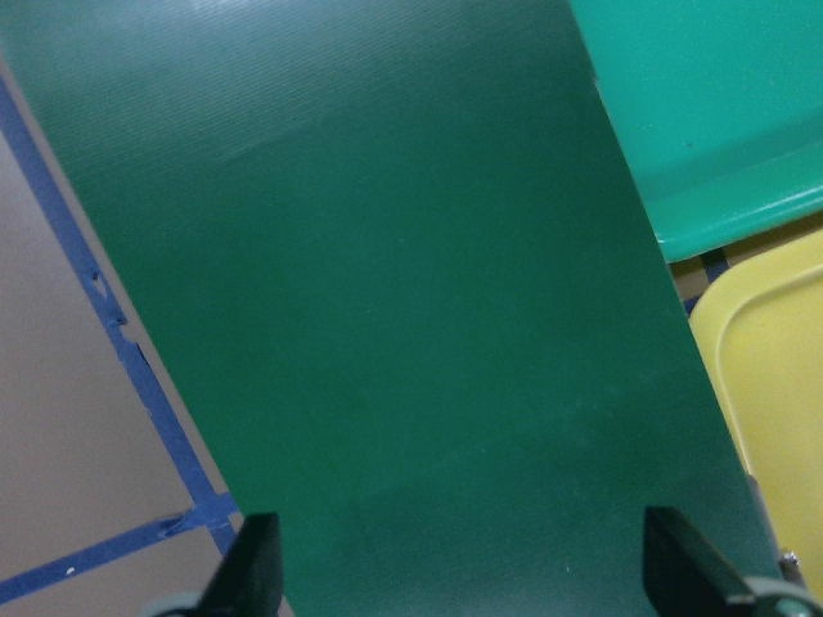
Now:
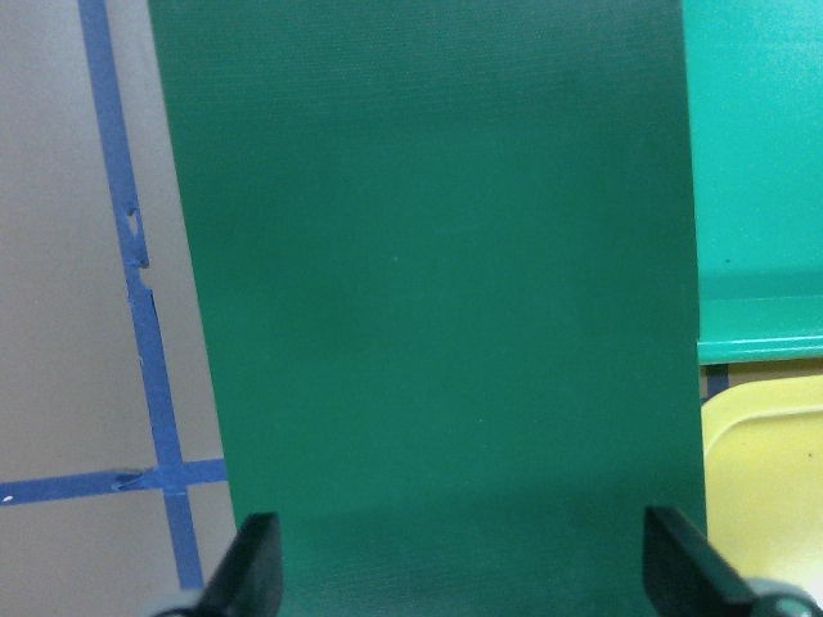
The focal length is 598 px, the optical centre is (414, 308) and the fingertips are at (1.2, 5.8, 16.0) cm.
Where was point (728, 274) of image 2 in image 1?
[695, 157]
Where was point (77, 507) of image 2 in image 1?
[134, 561]
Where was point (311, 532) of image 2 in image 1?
[319, 526]
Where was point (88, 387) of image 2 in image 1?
[108, 449]
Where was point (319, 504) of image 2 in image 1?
[330, 500]
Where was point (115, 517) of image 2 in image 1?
[170, 562]
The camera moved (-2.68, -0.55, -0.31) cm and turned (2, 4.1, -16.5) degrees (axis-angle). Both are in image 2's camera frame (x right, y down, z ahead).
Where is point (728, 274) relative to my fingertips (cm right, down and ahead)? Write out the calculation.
In image 1: (695, 157)
Lens distortion: small
Without the rotation = (695, 157) rotated by (-2, -4.1, 16.5) degrees = (670, 260)
Parallax in x = 670 − 728 = -58 px
Pixels from centre = 670 − 414 = 256 px
Depth = (focal length × move right − pixels from centre × move ahead) / parallax = (598 × (-2.68) − 256 × (-0.31)) / (-58) = (-1602.64 − (-79.36)) / (-58) = -1523.28 / (-58) = 26.3 cm
Right of the camera = (x − centre x) × depth / focal length = (728 − 414) × 26.3 / 598 = 13.8 cm
Down from the camera = (y − centre y) × depth / focal length = (274 − 308) × 26.3 / 598 = -1.5 cm
From the fingertips = (right, down, depth) − fingertips = (13.8, -1.5, 26.3) − (1.2, 5.8, 16.0) = (12.6, -7.3, 10.3) cm
Between the fingers? no
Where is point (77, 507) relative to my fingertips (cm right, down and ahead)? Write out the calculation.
In image 1: (134, 561)
Lens distortion: small
Without the rotation = (134, 561) rotated by (-2, -4.1, 16.5) degrees = (8, 495)
Parallax in x = 8 − 77 = -69 px
Pixels from centre = 8 − 414 = -406 px
Depth = (focal length × move right − pixels from centre × move ahead) / parallax = (598 × (-2.68) − (-406) × (-0.31)) / (-69) = (-1602.64 − 125.86) / (-69) = -1728.5 / (-69) = 25.1 cm
Right of the camera = (x − centre x) × depth / focal length = (77 − 414) × 25.1 / 598 = -14.1 cm
Down from the camera = (y − centre y) × depth / focal length = (507 − 308) × 25.1 / 598 = 8.4 cm
From the fingertips = (right, down, depth) − fingertips = (-14.1, 8.4, 25.1) − (1.2, 5.8, 16.0) = (-15.3, 2.6, 9.1) cm
Between the fingers? no
